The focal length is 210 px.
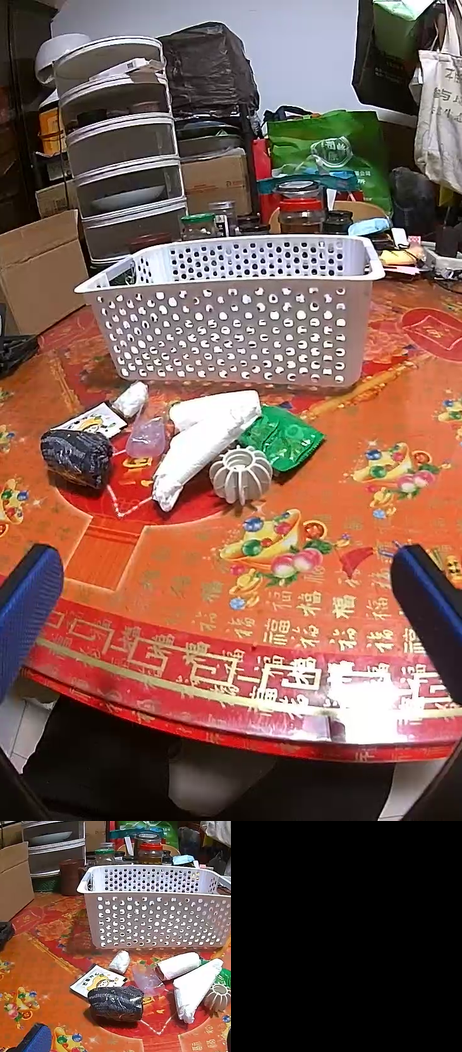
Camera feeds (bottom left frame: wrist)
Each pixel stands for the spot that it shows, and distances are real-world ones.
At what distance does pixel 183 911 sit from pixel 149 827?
1.204m

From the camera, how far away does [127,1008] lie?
273 millimetres

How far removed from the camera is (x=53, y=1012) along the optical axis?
0.315 meters

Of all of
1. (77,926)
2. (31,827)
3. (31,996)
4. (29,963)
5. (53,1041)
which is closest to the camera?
(53,1041)

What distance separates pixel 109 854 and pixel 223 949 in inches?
19.63

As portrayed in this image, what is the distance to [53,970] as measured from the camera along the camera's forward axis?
404mm

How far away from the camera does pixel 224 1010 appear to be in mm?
289

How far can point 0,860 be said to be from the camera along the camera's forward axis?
527 millimetres

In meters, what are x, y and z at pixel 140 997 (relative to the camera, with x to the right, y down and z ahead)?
(0.035, 0.086, 0.283)

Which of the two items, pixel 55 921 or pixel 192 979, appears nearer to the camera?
pixel 192 979

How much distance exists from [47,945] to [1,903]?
0.234 metres

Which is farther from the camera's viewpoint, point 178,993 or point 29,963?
point 29,963

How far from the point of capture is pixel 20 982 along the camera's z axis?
1.236 ft

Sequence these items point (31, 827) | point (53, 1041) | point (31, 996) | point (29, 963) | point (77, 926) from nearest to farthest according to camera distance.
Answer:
point (53, 1041) → point (31, 996) → point (29, 963) → point (77, 926) → point (31, 827)

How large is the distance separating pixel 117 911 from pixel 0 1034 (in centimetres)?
29.8

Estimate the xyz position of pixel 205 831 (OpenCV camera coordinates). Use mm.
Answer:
(512, -657, 1064)

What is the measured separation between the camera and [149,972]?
38.1 cm

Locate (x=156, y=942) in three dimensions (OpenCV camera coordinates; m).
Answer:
(0.083, 0.011, 0.419)

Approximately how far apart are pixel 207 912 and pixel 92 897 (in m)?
0.216

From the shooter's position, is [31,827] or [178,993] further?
[31,827]

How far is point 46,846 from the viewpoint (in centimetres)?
74.9

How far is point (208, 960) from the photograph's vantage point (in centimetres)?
41.0

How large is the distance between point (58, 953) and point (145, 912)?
0.212 metres
